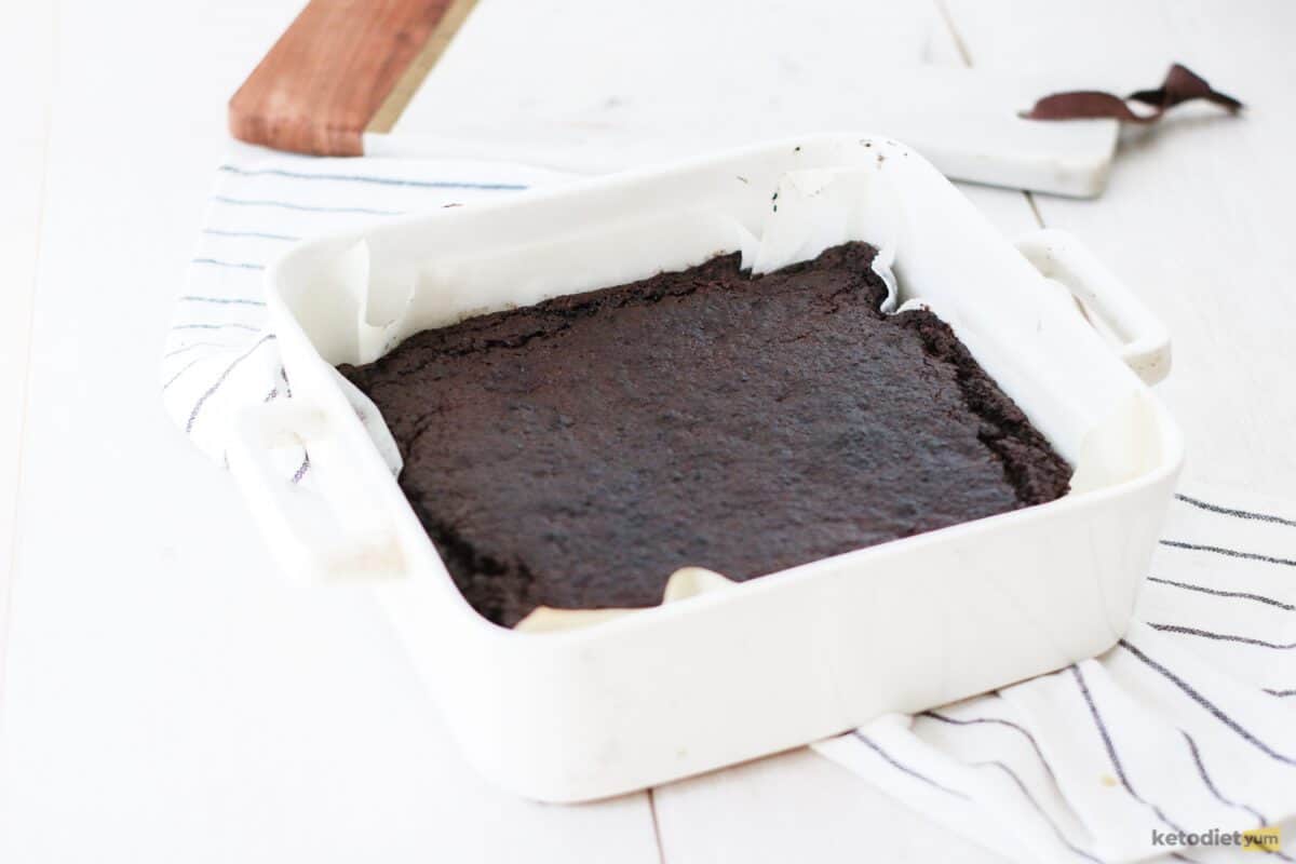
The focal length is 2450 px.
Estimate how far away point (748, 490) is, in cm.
66.9
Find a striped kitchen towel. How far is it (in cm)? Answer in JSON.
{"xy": [261, 232], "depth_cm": 88.0}
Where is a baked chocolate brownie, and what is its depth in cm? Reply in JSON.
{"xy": [693, 430], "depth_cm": 69.5}
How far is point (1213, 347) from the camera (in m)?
0.845
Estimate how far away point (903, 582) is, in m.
0.619
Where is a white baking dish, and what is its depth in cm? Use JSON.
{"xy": [763, 622], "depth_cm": 61.1}
